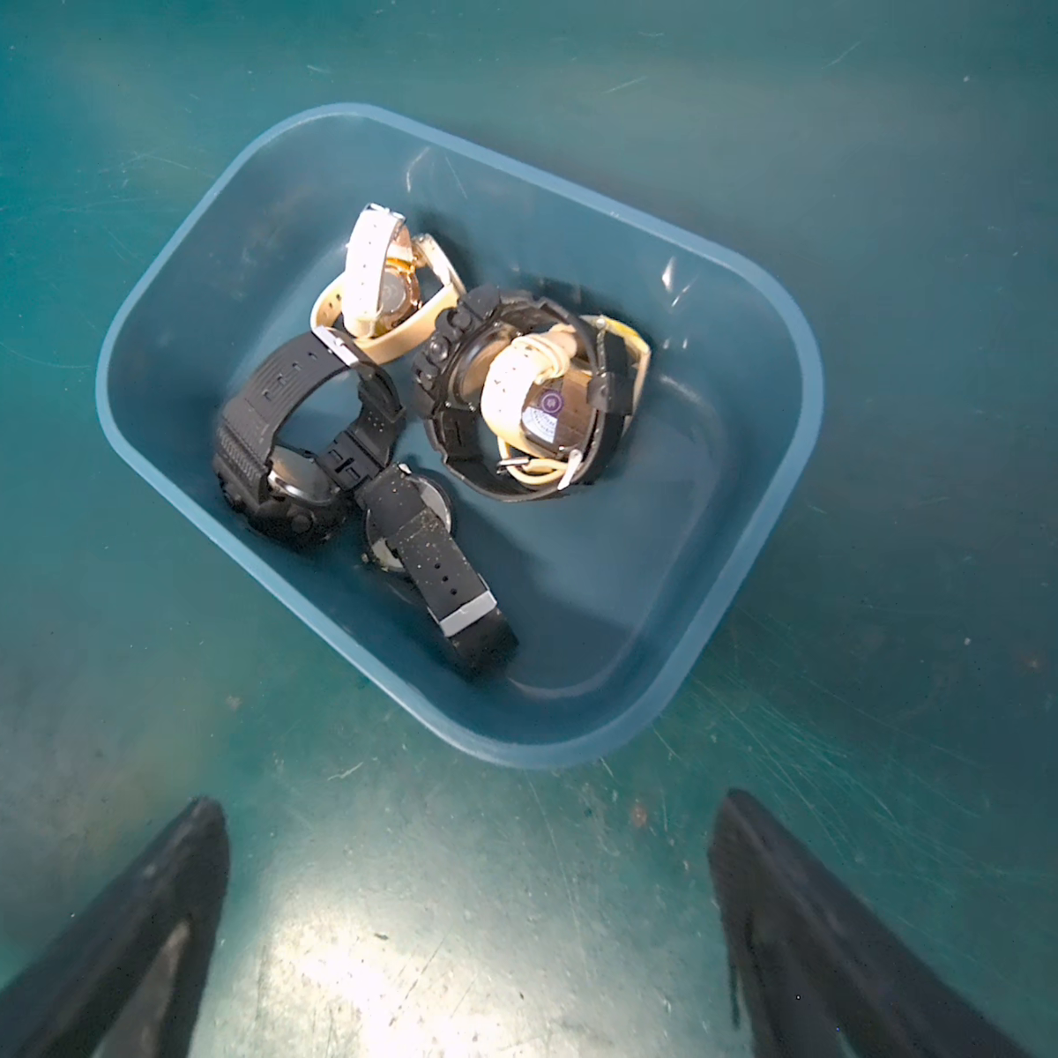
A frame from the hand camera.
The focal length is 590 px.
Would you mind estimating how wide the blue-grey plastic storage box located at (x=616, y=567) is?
6.7 in
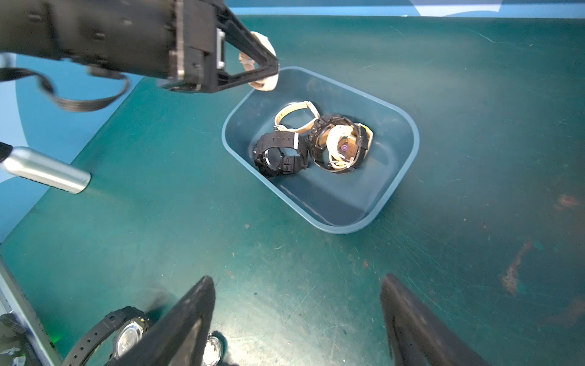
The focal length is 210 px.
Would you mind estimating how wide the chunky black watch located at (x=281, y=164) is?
3.1 in
